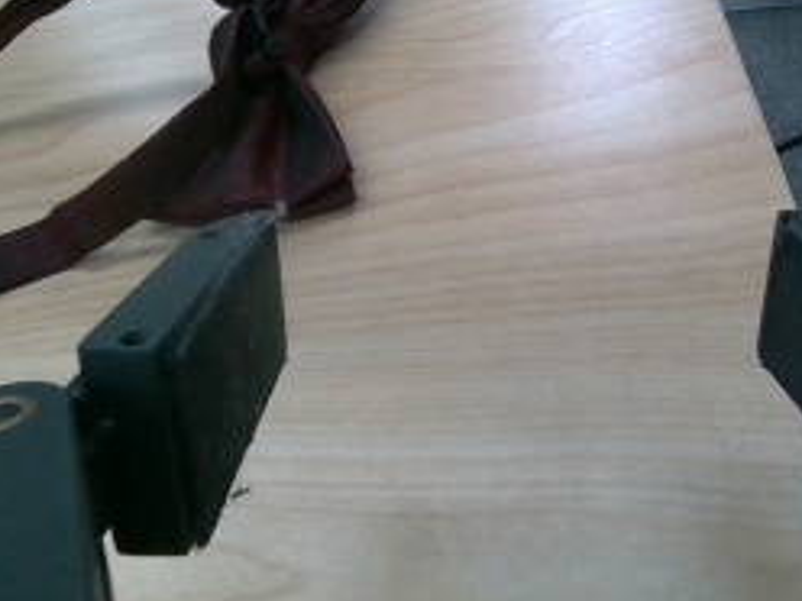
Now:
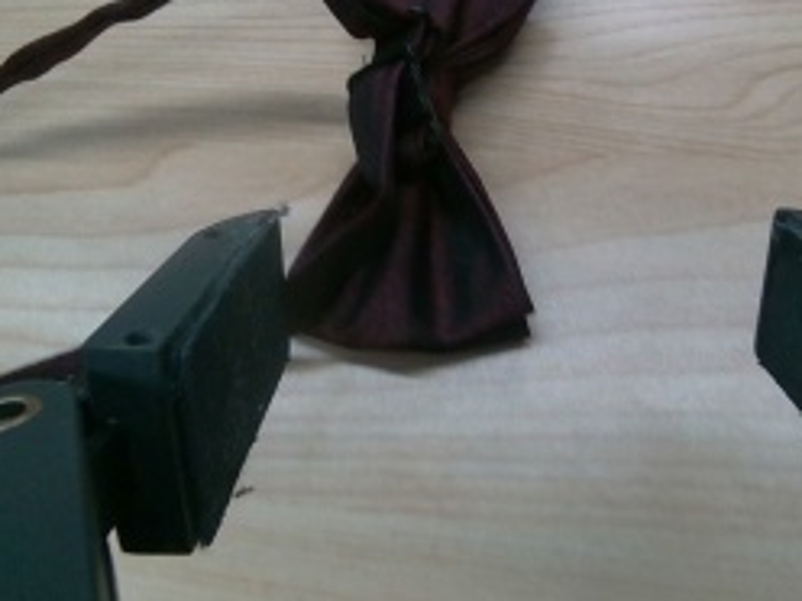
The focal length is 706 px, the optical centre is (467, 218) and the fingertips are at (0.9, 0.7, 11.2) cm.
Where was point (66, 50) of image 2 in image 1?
out of view
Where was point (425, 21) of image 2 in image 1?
out of view
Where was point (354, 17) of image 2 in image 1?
out of view
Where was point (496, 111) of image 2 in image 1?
[346, 69]
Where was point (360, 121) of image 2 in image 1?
[215, 54]
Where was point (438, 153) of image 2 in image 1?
[278, 67]
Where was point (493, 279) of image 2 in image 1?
[320, 153]
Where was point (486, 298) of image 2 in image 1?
[314, 168]
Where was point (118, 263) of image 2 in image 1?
[21, 205]
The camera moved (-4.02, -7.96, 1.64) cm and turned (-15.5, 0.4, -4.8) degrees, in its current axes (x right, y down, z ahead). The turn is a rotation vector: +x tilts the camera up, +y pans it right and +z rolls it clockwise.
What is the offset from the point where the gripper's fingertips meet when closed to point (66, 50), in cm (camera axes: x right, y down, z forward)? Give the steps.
Same point in image 1: out of view, so can't triangulate
Depth by eye ≈ 17.5 cm
Right of the camera = (x - centre x) * depth / focal length = (66 - 467) * 17.5 / 706 = -9.9 cm
Down from the camera = (y - centre y) * depth / focal length = (50 - 218) * 17.5 / 706 = -4.2 cm
Offset = (right, down, depth) - fingertips = (-9.9, -4.2, 17.5) - (0.9, 0.7, 11.2) = (-10.8, -4.9, 6.3) cm
Between the fingers? no
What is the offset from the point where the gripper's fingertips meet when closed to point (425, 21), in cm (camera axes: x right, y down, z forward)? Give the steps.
Same point in image 1: out of view, so can't triangulate
Depth by eye ≈ 16.2 cm
Right of the camera = (x - centre x) * depth / focal length = (425 - 467) * 16.2 / 706 = -1.0 cm
Down from the camera = (y - centre y) * depth / focal length = (21 - 218) * 16.2 / 706 = -4.5 cm
Offset = (right, down, depth) - fingertips = (-1.0, -4.5, 16.2) - (0.9, 0.7, 11.2) = (-1.9, -5.2, 5.0) cm
Between the fingers? no
